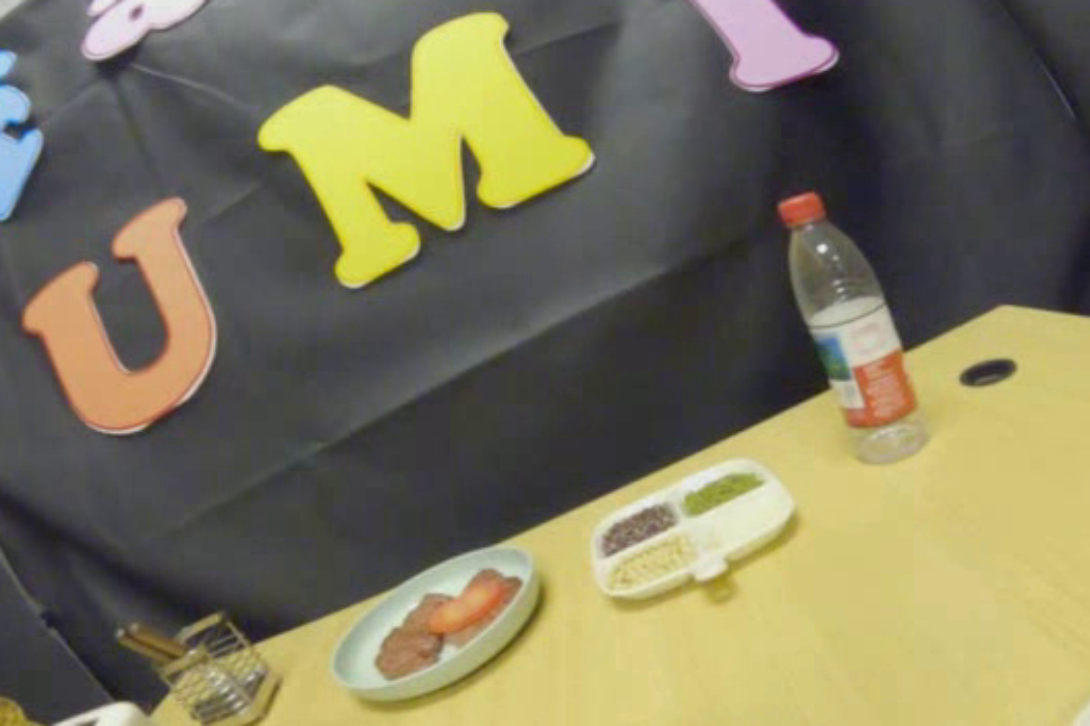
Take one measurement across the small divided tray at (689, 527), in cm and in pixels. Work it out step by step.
True size ~ 16.9 cm
Opposite edges: (594, 577), (784, 489)
Apparent size = sqrt((784 - 594)**2 + (577 - 489)**2) = 209 px
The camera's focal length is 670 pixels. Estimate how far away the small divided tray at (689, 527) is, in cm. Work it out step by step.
Depth = focal length * true size / apparent size = 670 * 16.9 / 209 = 54.2 cm
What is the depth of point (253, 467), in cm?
80.0
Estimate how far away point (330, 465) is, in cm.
80.7
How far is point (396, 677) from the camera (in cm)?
49.6
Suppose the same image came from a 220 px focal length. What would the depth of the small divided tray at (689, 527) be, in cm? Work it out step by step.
Depth = focal length * true size / apparent size = 220 * 16.9 / 209 = 17.8 cm
